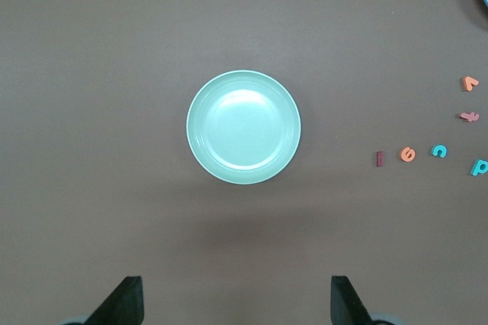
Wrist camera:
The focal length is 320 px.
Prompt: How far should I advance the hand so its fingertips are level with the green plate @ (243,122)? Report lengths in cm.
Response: 41.6 cm

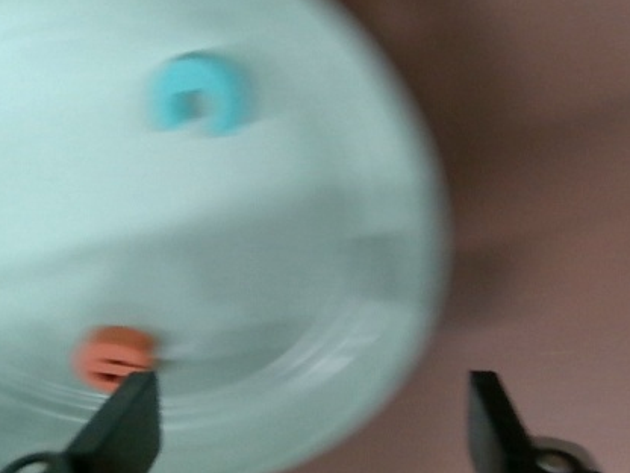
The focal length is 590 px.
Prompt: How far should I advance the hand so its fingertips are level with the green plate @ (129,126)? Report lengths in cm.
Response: 0.9 cm

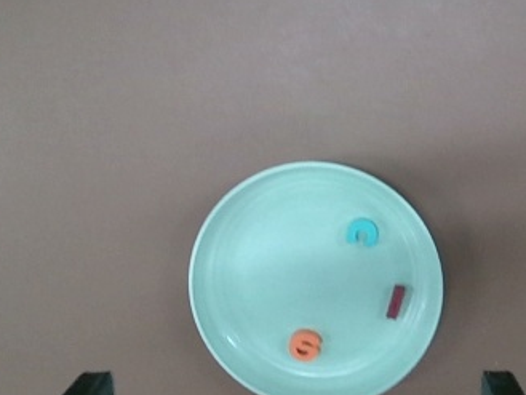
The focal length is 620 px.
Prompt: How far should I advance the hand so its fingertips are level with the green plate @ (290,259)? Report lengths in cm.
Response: 33.1 cm

